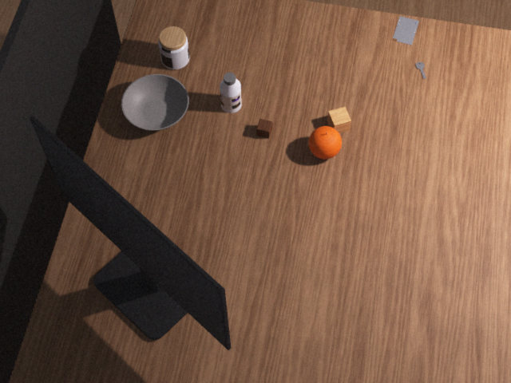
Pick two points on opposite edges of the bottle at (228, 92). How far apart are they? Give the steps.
True size ≈ 5.0 cm
Edge pixels: (220, 92), (240, 92)
Size in pixels = 240 - 220 = 20 px
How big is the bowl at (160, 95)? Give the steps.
True size ≈ 16.0 cm
Edge pixels: (133, 124), (176, 80)
Size in pixels = sqrt((176 - 133)^2 + (124 - 80)^2) = 62 px
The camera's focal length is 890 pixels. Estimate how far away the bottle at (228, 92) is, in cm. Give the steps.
Distance = focal length * true size / size in pixels = 890 * 5.0 / 20 = 222.5 cm
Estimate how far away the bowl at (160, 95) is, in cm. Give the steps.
Distance = focal length * true size / size in pixels = 890 * 16.0 / 62 = 229.7 cm
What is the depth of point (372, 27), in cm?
239.9
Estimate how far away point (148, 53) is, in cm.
236.6
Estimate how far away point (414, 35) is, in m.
2.384
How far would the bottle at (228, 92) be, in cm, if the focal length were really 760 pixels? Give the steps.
Distance = focal length * true size / size in pixels = 760 * 5.0 / 20 = 190.0 cm
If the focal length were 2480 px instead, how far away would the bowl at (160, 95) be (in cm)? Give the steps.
Distance = focal length * true size / size in pixels = 2480 * 16.0 / 62 = 640.0 cm
